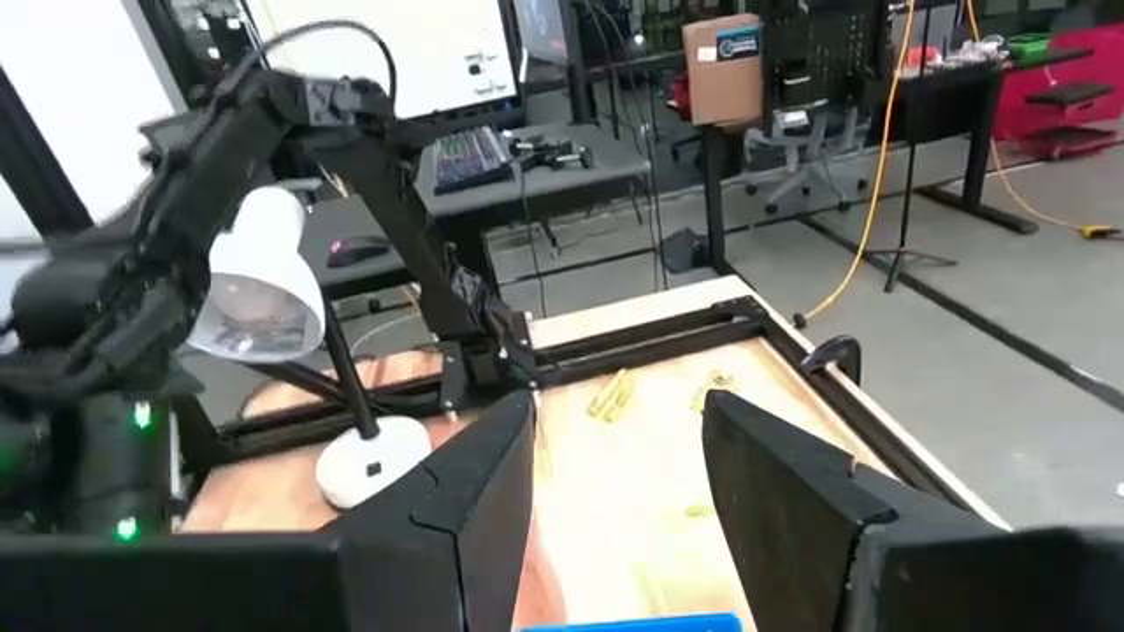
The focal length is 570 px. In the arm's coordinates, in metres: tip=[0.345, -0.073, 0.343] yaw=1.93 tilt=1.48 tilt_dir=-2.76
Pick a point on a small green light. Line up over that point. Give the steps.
Small green light: pixel (143, 411)
Spot straight below the gripper: below the image
Gap right in the image ≈ -0.261 m
Gap up in the image ≈ 0.161 m
Image right, in the arm's axes = (cos(yaw), sin(yaw)) = (cos(1.93), sin(1.93)) = (-0.352, 0.936)
Image up, in the arm's axes = (-sin(yaw), cos(yaw)) = (-0.936, -0.352)
Move = gap right × image right + gap up × image up = -0.261 × (-0.352, 0.936) + 0.161 × (-0.936, -0.352) = (-0.059, -0.301) m
New position = tip + move = (0.345, -0.073) + (-0.059, -0.301) = (0.286, -0.374) m
Length of the move = √((-0.059)² + (-0.301)²) = 0.307 m
Already lined up (within 0.02 m)? 0.307 ≥ 0.02, so no
